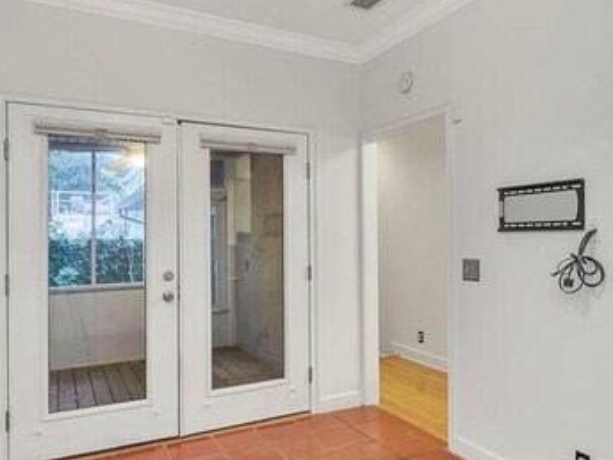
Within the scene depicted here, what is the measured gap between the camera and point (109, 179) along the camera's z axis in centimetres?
319

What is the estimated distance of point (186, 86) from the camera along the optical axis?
3413 millimetres

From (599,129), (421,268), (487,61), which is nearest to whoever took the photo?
(599,129)

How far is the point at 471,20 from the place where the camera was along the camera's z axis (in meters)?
2.93

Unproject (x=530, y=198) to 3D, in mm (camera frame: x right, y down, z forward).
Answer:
(1112, -147, 2497)

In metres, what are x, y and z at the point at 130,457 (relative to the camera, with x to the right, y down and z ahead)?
(-1.04, 1.36, 3.01)

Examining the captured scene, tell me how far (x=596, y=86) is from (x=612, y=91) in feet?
0.29

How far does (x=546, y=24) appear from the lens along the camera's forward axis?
2.47 m

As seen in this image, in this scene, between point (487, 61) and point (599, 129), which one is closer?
point (599, 129)

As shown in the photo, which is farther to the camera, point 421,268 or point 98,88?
point 421,268

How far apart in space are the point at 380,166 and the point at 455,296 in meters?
3.15

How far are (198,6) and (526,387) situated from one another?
2.91 meters

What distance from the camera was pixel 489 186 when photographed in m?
2.76

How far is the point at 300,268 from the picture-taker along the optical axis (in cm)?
369

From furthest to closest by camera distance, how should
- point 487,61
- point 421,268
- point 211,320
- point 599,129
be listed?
point 421,268 → point 211,320 → point 487,61 → point 599,129

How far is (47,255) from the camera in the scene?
3.00 m

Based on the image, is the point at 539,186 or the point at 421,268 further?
the point at 421,268

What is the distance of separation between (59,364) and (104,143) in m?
1.33

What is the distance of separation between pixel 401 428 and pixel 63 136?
2.80m

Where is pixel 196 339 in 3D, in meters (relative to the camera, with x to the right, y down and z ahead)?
(-0.71, 0.73, 3.34)

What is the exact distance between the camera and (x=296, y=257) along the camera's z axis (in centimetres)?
368

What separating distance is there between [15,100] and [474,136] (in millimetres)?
2542

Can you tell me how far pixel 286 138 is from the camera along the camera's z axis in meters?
3.66
